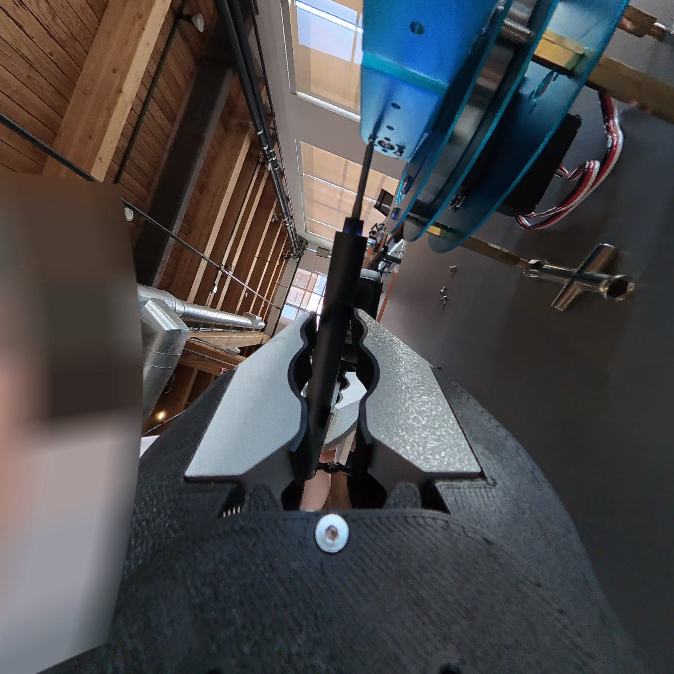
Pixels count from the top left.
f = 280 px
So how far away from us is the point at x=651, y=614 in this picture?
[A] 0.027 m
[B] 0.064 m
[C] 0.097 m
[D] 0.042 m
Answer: B
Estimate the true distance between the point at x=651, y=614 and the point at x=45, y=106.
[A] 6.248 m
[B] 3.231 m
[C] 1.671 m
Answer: B
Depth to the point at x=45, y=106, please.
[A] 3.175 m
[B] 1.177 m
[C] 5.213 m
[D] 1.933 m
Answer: D
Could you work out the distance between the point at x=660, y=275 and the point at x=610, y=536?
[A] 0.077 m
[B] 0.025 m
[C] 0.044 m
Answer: A
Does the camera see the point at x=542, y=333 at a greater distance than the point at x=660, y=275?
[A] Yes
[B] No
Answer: A
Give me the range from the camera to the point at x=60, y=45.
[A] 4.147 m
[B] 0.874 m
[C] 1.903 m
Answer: C
